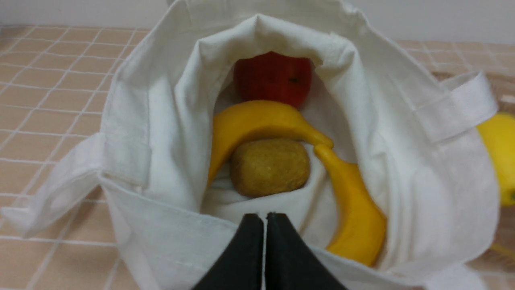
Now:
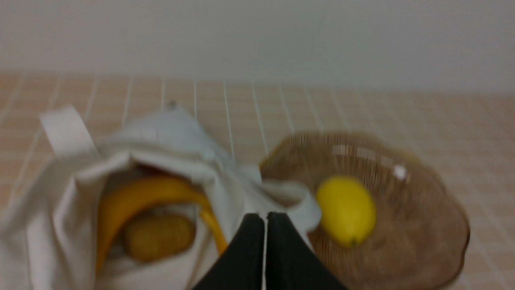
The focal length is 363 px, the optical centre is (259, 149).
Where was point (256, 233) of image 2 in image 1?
on the gripper
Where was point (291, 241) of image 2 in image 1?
on the gripper
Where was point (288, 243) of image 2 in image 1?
on the gripper
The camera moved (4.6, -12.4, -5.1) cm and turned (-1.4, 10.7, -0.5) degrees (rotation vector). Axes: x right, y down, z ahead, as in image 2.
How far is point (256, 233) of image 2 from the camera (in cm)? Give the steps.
Same point in image 1: it moves with the camera, so can't triangulate
Estimated depth ≈ 9.9 cm
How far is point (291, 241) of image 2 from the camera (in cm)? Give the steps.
Same point in image 1: it moves with the camera, so can't triangulate
Estimated depth ≈ 9.5 cm
